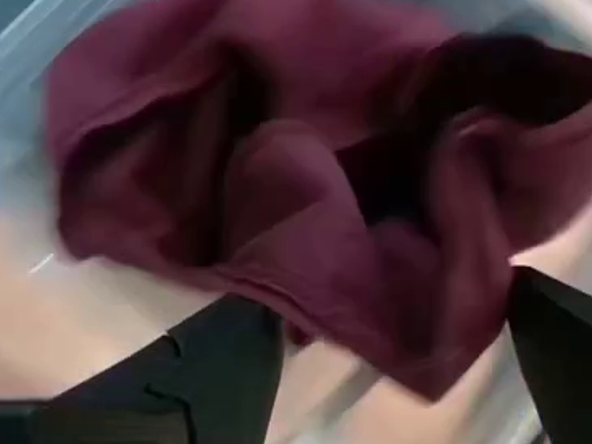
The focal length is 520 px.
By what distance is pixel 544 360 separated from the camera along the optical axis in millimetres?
85

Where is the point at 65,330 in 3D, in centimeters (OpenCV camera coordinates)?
(-12.9, 6.1, 31.7)

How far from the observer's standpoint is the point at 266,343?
9.1 centimetres

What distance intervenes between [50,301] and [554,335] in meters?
0.296

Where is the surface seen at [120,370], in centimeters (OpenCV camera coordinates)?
(-2.2, 1.9, 7.0)

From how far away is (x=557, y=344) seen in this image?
3.16 inches

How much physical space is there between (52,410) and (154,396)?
0.024 metres

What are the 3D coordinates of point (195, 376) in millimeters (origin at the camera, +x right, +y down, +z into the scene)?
(-12, 19, 67)

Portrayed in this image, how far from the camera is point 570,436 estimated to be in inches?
3.10

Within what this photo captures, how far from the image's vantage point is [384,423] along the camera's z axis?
333 mm

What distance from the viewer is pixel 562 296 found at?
0.082 metres

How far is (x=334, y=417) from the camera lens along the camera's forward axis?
32.0 cm

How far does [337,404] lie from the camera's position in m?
0.321

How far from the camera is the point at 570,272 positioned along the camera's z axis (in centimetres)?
30.7

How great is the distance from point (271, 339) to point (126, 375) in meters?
0.031

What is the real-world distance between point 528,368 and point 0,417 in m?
0.084

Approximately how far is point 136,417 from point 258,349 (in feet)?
0.109

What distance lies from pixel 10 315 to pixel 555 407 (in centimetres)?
30.7
